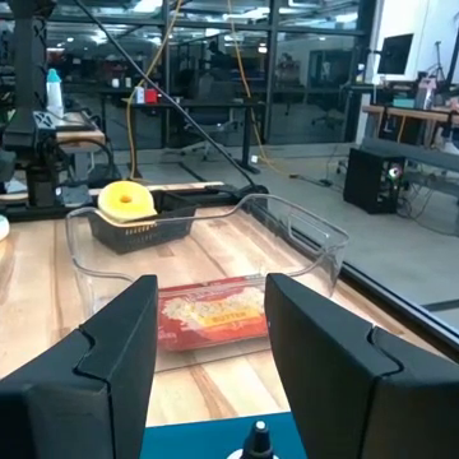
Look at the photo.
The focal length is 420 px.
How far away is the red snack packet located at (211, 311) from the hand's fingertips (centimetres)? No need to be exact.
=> 31 cm
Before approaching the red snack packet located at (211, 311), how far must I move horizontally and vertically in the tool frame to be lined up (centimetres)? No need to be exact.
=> 2 cm to the right / 17 cm down
